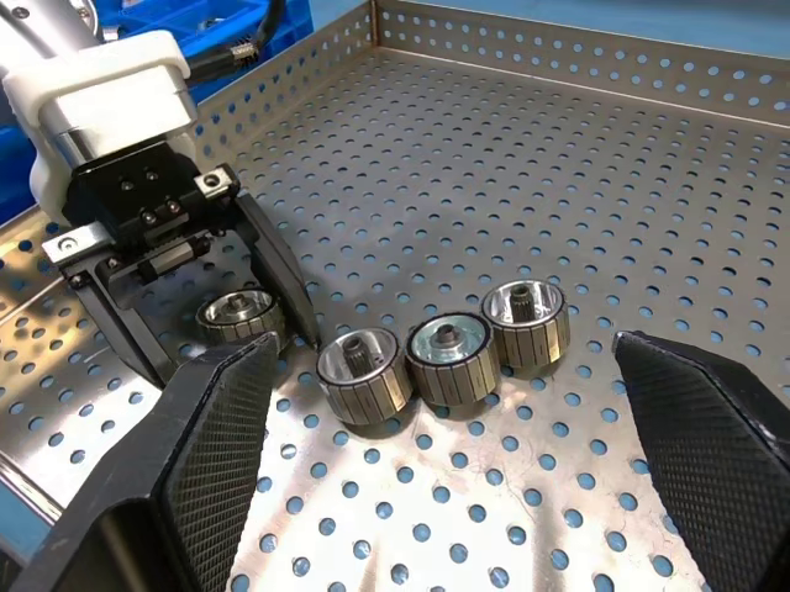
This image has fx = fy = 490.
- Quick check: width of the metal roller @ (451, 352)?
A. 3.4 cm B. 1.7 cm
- A
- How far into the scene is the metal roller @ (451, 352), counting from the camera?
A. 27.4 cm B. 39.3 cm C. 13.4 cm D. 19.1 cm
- D
